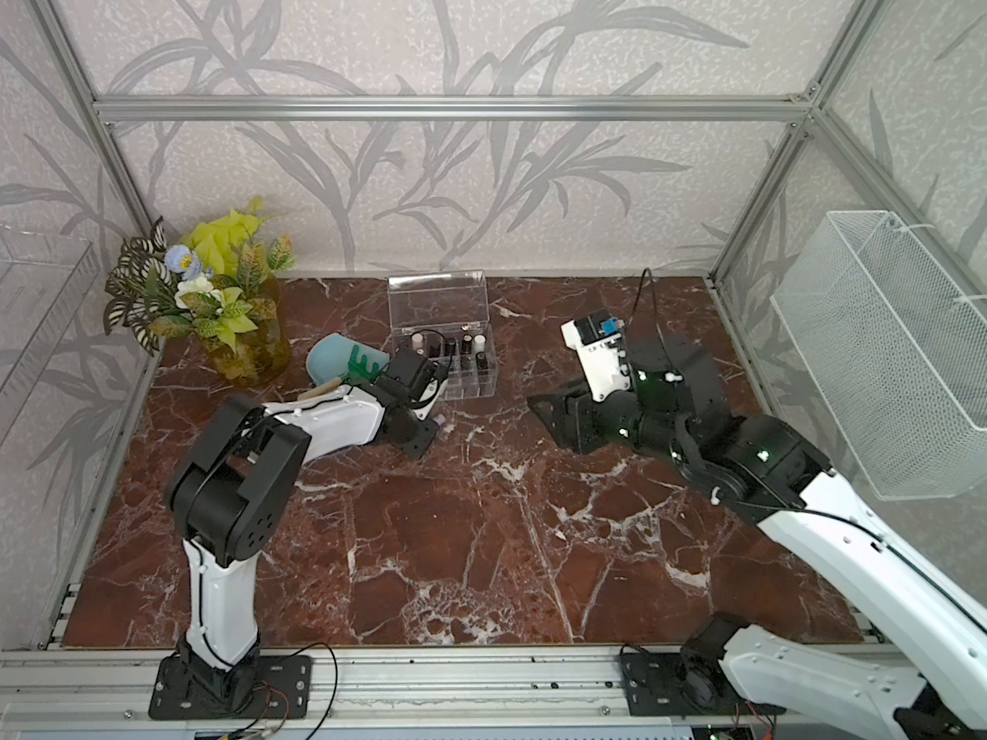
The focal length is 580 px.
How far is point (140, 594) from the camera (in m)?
0.828
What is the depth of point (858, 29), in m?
0.854
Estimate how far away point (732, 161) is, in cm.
107.0
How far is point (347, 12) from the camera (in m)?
0.874
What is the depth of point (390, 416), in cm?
72.9
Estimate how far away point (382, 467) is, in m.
0.957
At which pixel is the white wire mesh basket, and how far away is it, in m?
(932, 408), 0.621 m
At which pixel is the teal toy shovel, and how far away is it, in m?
(330, 356), 1.090 m
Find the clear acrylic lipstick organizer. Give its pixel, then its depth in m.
(452, 306), 1.183 m
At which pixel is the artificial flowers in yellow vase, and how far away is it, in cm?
(215, 284), 89.8 cm
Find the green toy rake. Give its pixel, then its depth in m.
(358, 367), 1.069 m
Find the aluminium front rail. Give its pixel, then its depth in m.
(23, 686), 0.767 m
